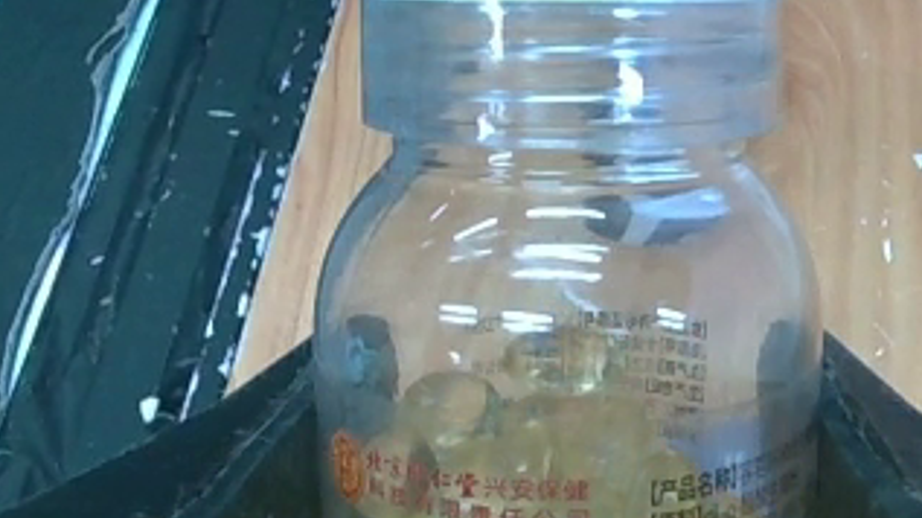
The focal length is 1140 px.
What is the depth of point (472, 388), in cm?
9.1
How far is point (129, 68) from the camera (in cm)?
39.5
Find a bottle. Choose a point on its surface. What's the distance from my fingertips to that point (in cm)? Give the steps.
Where the fingertips would meet: pixel (579, 348), depth ≈ 14.9 cm
Bottle: pixel (568, 307), depth ≈ 9.1 cm
Ahead = object depth − fingertip depth = 9.1 − 14.9 = -5.8 cm
Right of the fingertips ≈ 0.2 cm
Down from the fingertips ≈ -1.1 cm
Straight-line distance = √(ahead² + right² + down²) = √((-5.8)² + 0.2² + (-1.1)²) = 5.9 cm
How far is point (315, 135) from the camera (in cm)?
39.5
